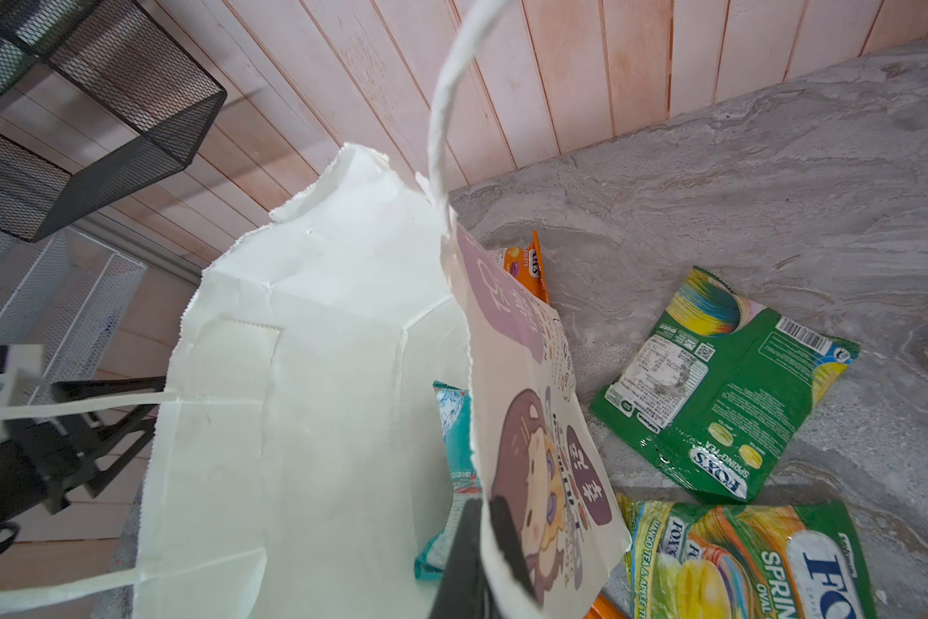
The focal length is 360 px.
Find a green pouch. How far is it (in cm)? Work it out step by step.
Location: (728, 382)
Endpoints: (659, 470), (774, 310)
Size in the image = sqrt((774 - 659)^2 + (470 - 310)^2) = 197 px
Real size: about 16.1 cm
Depth = focal length * real size / size in the image = 360 * 16.1 / 197 = 29.4 cm
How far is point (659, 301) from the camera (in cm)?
37.3
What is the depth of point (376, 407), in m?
0.29
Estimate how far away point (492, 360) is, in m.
0.11
